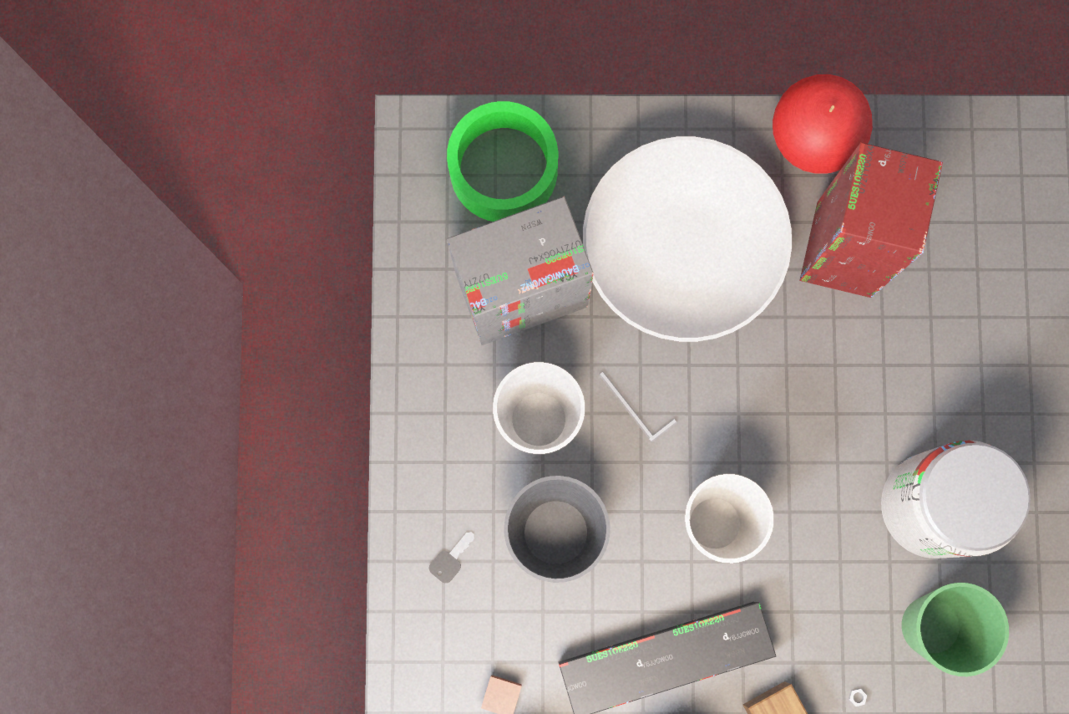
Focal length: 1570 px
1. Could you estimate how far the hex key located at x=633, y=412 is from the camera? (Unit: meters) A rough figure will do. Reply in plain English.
That's 1.3 m.
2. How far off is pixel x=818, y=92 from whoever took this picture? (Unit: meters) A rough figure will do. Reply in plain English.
Depth: 1.3 m.
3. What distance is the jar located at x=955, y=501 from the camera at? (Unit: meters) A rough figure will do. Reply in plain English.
It's 1.2 m away.
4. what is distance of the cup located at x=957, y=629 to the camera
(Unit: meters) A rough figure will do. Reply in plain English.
That's 1.3 m.
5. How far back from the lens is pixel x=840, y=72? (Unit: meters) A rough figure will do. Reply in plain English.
I'd say 2.4 m.
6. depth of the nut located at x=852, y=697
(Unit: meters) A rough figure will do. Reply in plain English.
Maybe 1.3 m.
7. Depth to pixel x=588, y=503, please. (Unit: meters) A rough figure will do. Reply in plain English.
I'd estimate 1.3 m.
